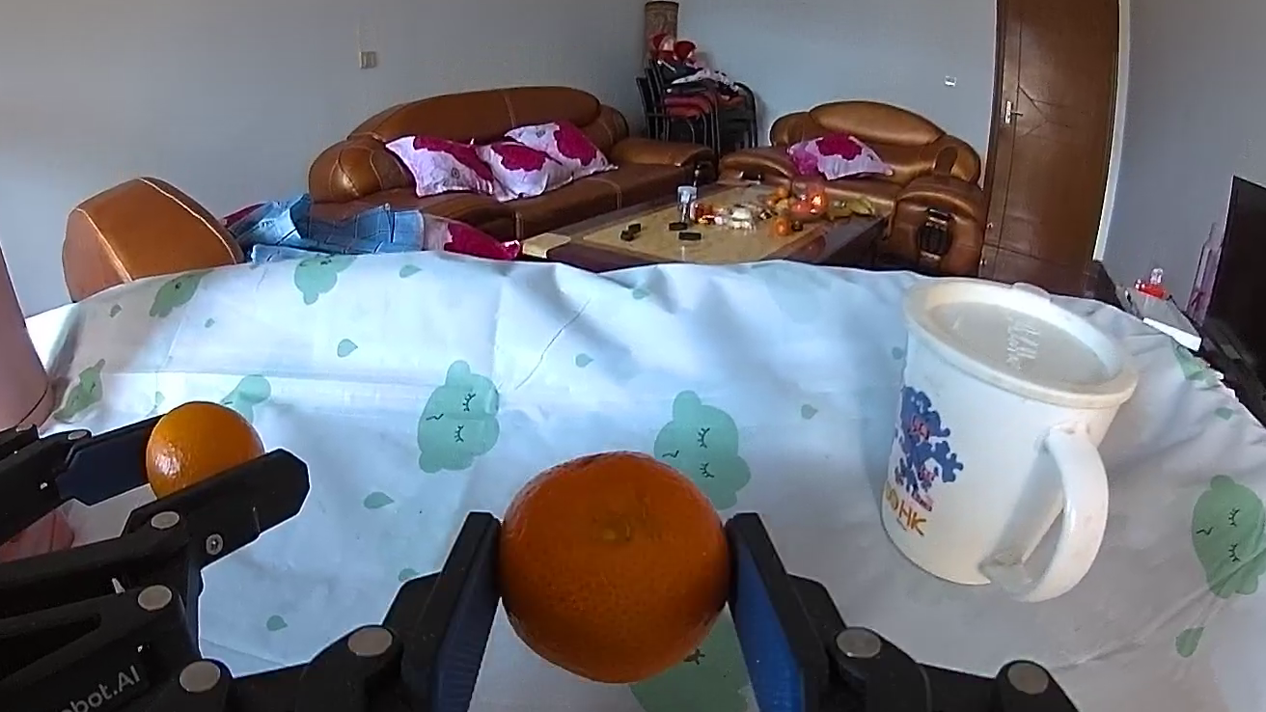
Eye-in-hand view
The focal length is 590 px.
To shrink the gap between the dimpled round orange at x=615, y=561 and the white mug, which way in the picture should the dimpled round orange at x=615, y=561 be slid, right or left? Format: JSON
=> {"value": "right"}
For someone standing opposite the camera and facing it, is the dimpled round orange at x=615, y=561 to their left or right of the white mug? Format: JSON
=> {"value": "right"}
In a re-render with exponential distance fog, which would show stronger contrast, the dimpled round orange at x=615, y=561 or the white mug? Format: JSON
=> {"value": "the dimpled round orange"}
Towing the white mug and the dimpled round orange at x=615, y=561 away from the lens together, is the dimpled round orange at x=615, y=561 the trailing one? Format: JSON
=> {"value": "yes"}
